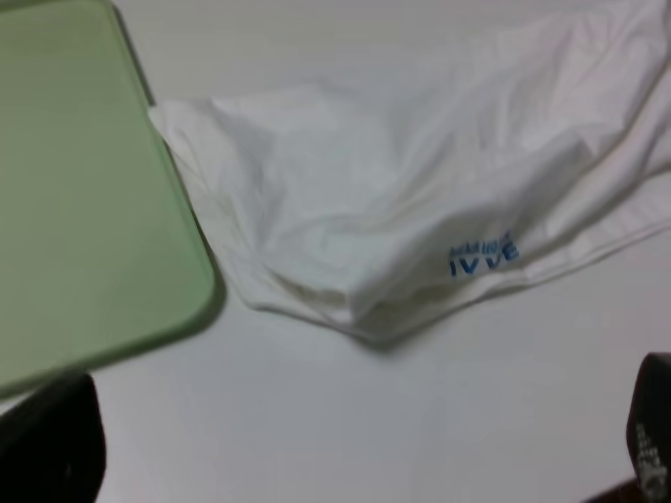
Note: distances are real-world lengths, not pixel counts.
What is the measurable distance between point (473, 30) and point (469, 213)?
0.262 meters

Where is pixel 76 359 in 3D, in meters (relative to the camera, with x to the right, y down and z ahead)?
(-0.155, 0.067, 0.385)

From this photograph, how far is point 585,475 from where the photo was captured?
0.363 m

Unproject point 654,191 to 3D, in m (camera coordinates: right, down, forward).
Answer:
(0.236, -0.042, 0.475)

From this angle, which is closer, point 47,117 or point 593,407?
point 593,407

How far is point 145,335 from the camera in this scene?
0.390 m

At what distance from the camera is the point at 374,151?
0.490 meters

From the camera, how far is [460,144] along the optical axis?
0.495 m

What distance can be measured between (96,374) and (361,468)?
167 millimetres

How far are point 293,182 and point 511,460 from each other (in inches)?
9.35

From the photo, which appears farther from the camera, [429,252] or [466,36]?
[466,36]

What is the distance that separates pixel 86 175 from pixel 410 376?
0.274 m

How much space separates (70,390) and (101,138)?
1.372ft

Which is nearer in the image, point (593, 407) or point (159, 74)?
point (593, 407)

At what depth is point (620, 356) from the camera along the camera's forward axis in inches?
15.96

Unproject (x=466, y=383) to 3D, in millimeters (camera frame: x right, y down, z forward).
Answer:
(80, 83, 391)

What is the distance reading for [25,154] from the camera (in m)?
0.478

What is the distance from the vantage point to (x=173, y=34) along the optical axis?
563 mm

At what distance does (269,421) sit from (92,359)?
0.114m

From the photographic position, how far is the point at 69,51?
0.543m

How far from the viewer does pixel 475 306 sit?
16.57 inches
